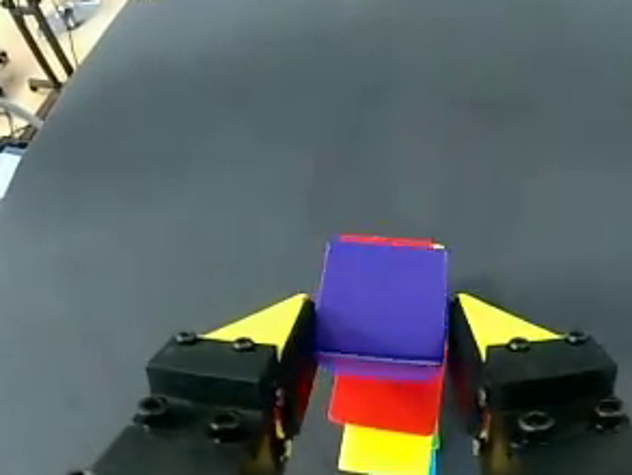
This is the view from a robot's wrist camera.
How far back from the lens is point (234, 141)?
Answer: 12.8 inches
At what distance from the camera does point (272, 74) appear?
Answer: 13.9 inches
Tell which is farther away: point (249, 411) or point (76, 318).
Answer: point (76, 318)
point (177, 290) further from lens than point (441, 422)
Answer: yes
